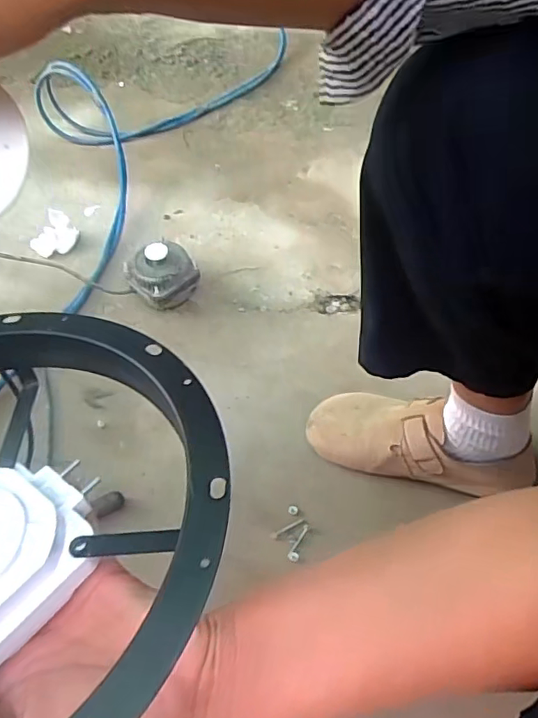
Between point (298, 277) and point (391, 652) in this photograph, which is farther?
point (298, 277)

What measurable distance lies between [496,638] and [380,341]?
0.243 metres

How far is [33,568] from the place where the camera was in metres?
0.240

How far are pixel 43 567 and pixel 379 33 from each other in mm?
275

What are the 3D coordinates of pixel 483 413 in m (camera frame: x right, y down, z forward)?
(0.202, 0.051, 0.512)

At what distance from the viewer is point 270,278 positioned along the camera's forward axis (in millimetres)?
798

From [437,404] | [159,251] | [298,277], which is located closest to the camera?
[437,404]

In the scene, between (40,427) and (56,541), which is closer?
(56,541)

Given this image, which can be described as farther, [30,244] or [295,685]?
[30,244]

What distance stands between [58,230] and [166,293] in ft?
0.736

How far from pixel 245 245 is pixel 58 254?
280 mm

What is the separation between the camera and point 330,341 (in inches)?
28.38

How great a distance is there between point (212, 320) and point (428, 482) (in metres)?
0.346

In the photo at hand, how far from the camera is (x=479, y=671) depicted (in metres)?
0.242

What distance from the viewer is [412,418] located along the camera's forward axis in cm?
57.1

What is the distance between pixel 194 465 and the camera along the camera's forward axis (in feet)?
0.752

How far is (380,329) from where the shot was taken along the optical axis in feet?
1.417

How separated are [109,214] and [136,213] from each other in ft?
0.146

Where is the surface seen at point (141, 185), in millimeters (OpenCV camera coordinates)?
(-210, -285, 893)

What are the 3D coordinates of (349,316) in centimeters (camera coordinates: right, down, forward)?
(11.1, -5.9, 75.4)

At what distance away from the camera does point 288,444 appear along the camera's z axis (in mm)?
643

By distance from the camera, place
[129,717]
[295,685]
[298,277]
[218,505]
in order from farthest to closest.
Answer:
[298,277] → [295,685] → [218,505] → [129,717]

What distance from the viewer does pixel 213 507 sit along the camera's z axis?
0.215 metres
